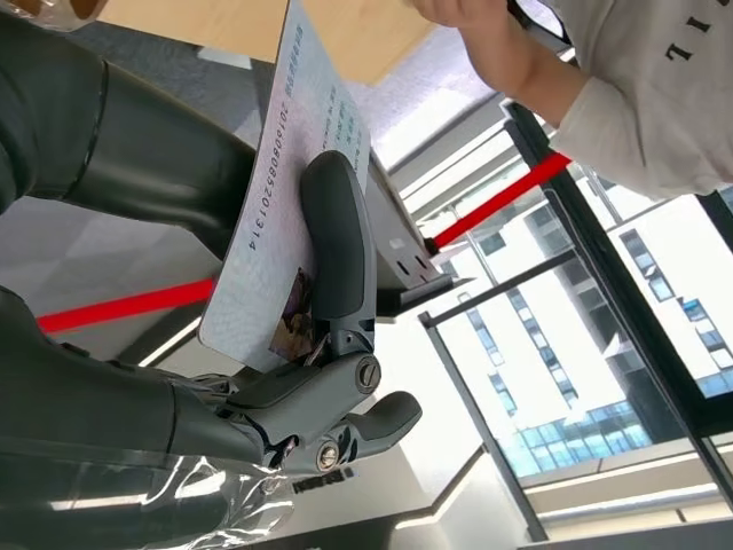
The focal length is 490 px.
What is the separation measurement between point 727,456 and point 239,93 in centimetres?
385.6

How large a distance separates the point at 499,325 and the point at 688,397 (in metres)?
1.388

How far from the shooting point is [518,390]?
13.838 feet

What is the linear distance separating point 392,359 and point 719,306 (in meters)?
2.194

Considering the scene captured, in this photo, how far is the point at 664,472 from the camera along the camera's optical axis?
370.2cm

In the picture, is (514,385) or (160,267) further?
(514,385)

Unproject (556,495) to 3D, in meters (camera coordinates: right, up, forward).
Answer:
(1.527, -1.786, 4.063)

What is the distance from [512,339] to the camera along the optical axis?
4210 millimetres

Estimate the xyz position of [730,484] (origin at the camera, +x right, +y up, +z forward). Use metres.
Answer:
(2.358, -1.362, 3.342)

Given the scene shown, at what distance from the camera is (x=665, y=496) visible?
3.691m

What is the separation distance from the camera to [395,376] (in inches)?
143.12

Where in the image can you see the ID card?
[286,219]

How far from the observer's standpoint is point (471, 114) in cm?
373.8

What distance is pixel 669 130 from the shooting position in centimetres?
74.7

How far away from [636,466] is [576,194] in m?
2.086

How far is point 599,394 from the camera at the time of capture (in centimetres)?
391.5

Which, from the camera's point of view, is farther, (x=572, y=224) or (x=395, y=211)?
(x=572, y=224)

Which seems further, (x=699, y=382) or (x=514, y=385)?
(x=514, y=385)
